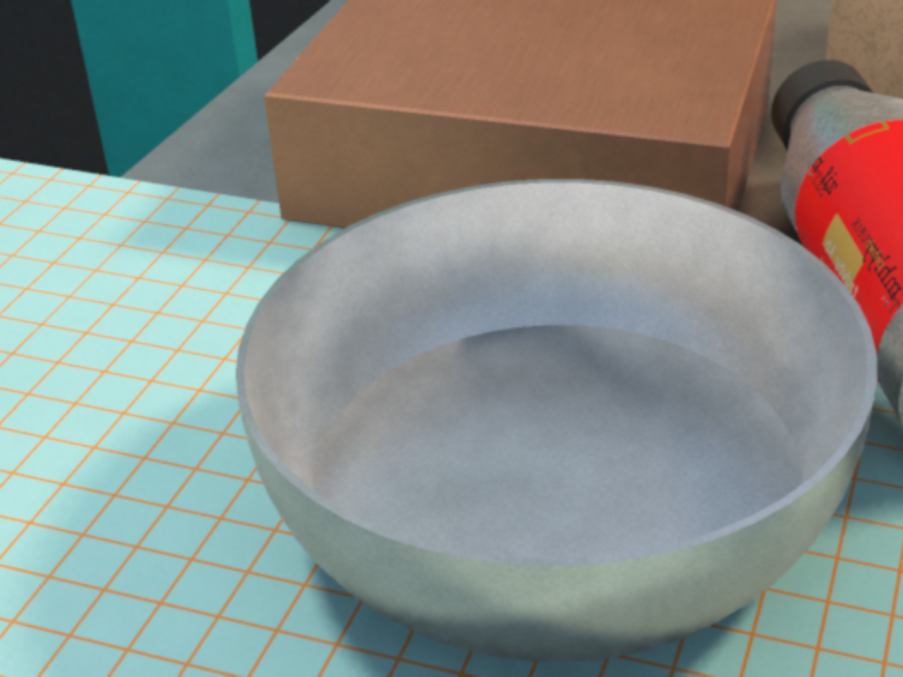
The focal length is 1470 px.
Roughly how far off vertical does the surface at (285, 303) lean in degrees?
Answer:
2 deg
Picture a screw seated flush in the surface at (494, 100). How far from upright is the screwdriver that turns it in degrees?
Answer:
0 deg
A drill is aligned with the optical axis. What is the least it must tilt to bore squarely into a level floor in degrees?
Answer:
54 deg
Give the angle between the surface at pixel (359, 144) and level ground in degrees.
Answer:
90 deg
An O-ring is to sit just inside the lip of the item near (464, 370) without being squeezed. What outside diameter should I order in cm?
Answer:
13.1 centimeters
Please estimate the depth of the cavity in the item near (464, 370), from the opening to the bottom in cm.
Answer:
3.6 centimeters
